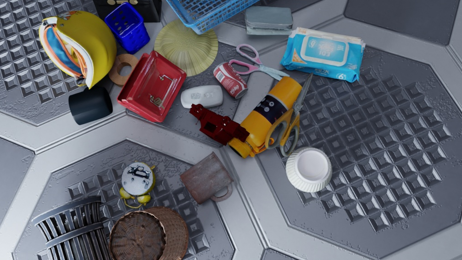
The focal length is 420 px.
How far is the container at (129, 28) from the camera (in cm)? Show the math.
Opposite edges: (114, 9), (143, 46)
Physical size across the view: about 13.2 cm
Size in pixels = sqrt((143 - 114)^2 + (46 - 9)^2) = 47 px
Depth = focal length * physical size / size in pixels = 420 * 13.2 / 47 = 118.0 cm
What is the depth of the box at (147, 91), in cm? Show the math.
Opposite edges: (167, 59), (137, 113)
Physical size across the view: about 16.6 cm
Size in pixels = sqrt((167 - 137)^2 + (113 - 59)^2) = 62 px
Depth = focal length * physical size / size in pixels = 420 * 16.6 / 62 = 112.5 cm
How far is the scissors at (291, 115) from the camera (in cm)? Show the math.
Opposite edges: (312, 73), (274, 148)
Physical size across the view: about 21.2 cm
Size in pixels = sqrt((312 - 274)^2 + (148 - 73)^2) = 84 px
Depth = focal length * physical size / size in pixels = 420 * 21.2 / 84 = 106.0 cm
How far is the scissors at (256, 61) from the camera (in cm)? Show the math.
Opposite edges: (237, 45), (280, 80)
Physical size across the view: about 15.2 cm
Size in pixels = sqrt((280 - 237)^2 + (80 - 45)^2) = 55 px
Depth = focal length * physical size / size in pixels = 420 * 15.2 / 55 = 116.1 cm
